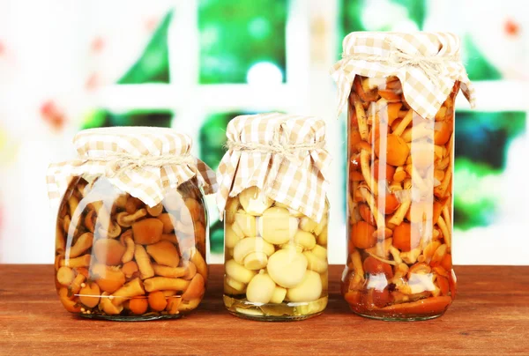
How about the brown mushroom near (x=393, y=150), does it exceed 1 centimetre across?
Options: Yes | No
Yes
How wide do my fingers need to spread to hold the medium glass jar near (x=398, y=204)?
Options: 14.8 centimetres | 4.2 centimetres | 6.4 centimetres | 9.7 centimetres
6.4 centimetres
